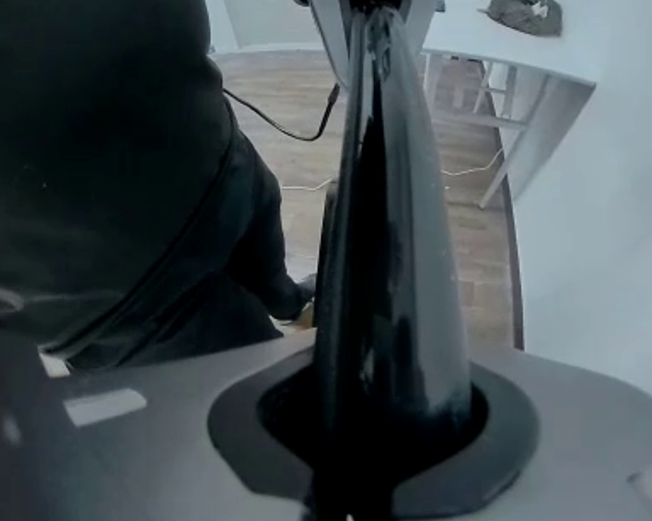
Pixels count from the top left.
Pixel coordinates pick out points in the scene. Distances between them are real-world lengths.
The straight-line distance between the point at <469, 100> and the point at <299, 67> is 154 cm.
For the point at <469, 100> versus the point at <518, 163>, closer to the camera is the point at <518, 163>.
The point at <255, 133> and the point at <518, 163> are 166 cm apart.
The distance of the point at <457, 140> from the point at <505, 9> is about 85 cm.
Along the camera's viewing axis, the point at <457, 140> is 128 cm out.
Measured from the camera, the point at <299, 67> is 191 cm away.
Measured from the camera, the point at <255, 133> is 167 cm away.
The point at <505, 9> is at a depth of 47 cm.
